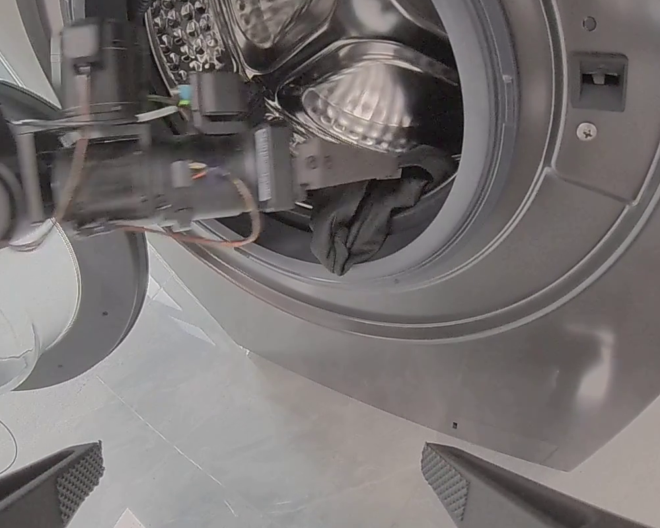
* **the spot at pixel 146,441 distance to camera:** 56.9 centimeters
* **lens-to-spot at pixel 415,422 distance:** 49.1 centimeters
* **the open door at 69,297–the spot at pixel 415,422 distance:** 51.5 centimeters
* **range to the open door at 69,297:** 33.9 centimeters
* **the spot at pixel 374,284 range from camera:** 27.4 centimeters
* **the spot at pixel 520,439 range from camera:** 34.8 centimeters
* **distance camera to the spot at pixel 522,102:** 12.9 centimeters
